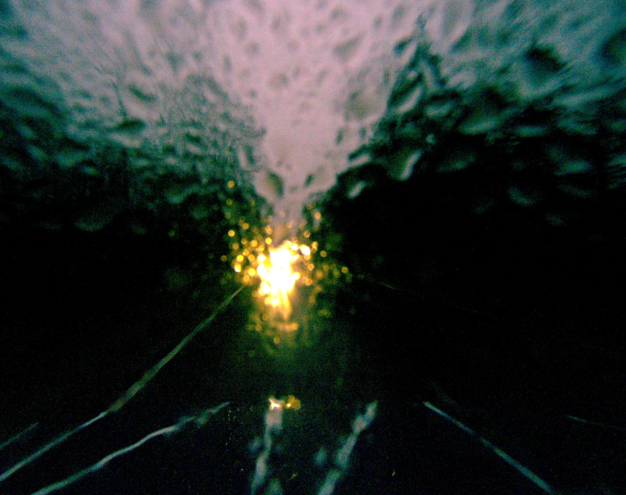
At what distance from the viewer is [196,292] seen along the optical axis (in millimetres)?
12677

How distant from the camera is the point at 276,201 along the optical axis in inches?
2831

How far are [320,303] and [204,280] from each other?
1225 centimetres

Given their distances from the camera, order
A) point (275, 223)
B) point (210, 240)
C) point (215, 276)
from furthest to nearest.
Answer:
point (275, 223) → point (210, 240) → point (215, 276)

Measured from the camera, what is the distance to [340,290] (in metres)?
12.5

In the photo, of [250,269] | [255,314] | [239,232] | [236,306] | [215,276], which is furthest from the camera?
[239,232]

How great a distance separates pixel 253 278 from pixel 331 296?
334 inches

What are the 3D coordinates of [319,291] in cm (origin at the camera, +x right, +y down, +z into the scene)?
(27, 183, 1213)

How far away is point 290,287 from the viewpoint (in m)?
13.2

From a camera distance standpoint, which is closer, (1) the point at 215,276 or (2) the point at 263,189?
(1) the point at 215,276

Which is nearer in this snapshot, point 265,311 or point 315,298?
point 265,311

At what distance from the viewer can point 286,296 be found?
10.7 meters

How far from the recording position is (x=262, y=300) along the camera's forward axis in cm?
982

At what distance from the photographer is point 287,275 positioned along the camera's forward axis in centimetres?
2009

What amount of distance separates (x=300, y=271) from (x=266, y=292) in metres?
12.4

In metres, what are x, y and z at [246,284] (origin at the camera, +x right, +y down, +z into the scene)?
(-3.47, 1.94, 14.88)

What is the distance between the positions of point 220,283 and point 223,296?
5595mm

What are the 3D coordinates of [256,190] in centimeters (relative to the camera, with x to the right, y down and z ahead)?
(-778, -788, 3961)

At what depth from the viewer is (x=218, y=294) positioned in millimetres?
11719

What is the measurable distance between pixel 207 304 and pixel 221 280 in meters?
9.27

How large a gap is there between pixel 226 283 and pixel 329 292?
7423 mm

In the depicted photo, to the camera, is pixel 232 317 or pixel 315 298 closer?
pixel 232 317

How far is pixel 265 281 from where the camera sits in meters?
16.5
